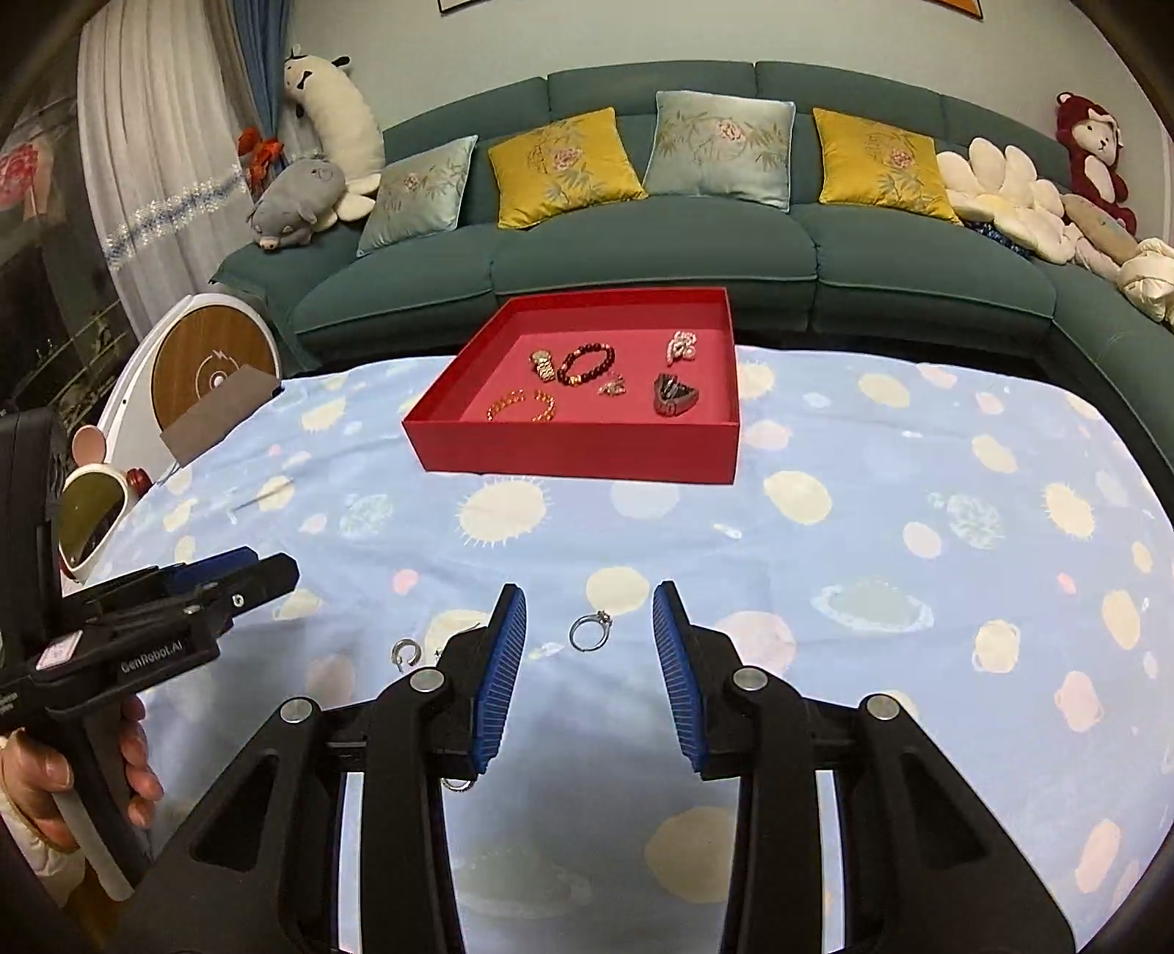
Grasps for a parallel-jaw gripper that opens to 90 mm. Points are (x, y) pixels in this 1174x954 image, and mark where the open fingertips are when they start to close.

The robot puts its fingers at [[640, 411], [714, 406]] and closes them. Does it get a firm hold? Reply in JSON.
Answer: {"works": false, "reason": "slips"}

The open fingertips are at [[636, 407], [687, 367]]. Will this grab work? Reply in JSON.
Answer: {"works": false, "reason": "slips"}

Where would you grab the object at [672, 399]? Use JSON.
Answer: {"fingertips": [[641, 398], [710, 394]]}

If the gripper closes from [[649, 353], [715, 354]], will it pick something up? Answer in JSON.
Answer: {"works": true}

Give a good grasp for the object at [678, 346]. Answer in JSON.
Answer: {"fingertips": [[658, 351], [708, 354]]}

